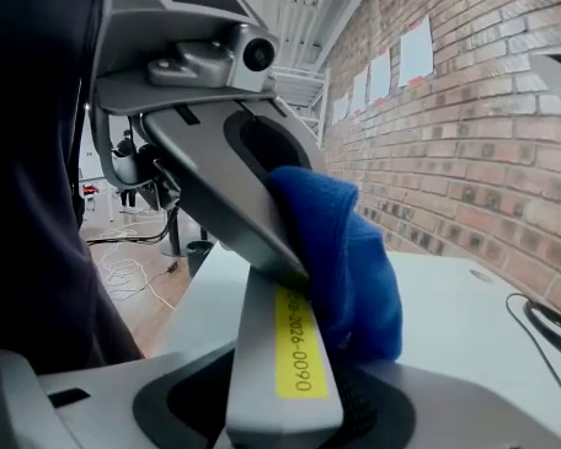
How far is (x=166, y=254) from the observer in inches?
65.02

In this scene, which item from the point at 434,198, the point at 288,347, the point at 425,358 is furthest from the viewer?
the point at 434,198

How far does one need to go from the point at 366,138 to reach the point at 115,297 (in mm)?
1970

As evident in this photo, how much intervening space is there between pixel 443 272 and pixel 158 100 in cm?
42.3

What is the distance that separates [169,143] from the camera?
0.074 meters

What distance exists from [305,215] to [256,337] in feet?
0.177

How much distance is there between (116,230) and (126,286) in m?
1.561

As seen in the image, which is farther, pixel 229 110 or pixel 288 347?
pixel 229 110

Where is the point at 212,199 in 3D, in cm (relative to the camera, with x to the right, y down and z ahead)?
(-3.1, -1.2, 8.1)

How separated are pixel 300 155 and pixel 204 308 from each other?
5.46 inches

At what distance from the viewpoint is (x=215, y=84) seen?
0.098 meters

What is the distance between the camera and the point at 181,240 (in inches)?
77.63

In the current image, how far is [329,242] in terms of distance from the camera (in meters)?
0.077

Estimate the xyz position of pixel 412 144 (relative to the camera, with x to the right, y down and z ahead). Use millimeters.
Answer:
(507, -321, 616)

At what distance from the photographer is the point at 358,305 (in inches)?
3.65

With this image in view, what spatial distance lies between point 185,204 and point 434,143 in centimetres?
75.2

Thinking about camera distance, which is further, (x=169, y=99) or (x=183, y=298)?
(x=183, y=298)

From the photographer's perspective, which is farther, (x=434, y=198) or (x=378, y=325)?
(x=434, y=198)

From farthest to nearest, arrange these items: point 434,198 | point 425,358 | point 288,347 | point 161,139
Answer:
point 434,198
point 425,358
point 161,139
point 288,347

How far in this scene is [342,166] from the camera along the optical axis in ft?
4.272

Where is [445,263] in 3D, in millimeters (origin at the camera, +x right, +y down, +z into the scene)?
(340, 71, 302)

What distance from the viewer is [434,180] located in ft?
1.671

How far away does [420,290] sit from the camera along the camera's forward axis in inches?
7.91
